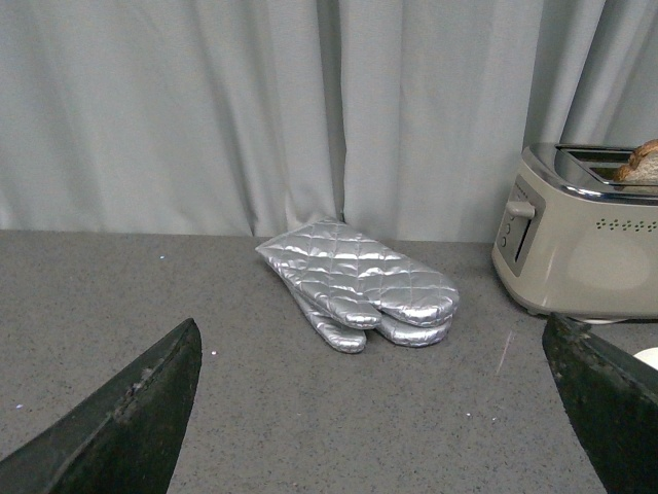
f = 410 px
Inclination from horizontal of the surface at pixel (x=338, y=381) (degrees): 0°
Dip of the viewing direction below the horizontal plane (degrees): 32°
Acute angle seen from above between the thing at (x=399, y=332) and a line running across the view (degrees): 3°
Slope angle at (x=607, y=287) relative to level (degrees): 86°
